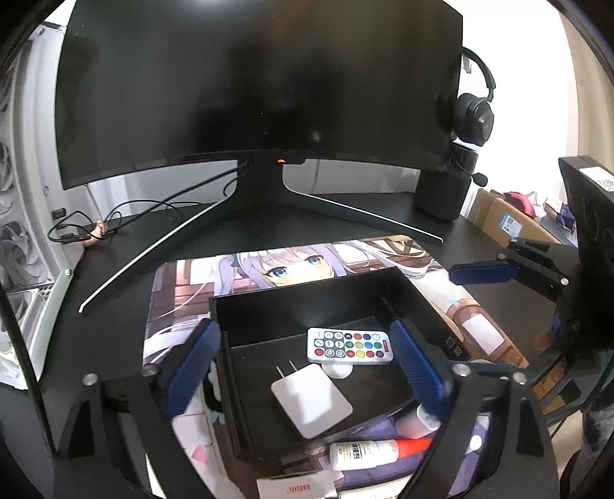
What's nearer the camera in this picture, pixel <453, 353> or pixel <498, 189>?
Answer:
Pixel <453, 353>.
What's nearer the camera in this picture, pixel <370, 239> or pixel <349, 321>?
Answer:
Pixel <349, 321>.
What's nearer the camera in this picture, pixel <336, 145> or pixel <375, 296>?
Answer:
Pixel <375, 296>.
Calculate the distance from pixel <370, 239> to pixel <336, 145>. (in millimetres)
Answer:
179 mm.
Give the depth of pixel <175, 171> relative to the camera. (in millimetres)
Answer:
426 mm.
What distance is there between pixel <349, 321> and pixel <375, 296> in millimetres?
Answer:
40 mm.
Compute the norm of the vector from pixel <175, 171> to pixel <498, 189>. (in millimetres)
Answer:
912 mm.
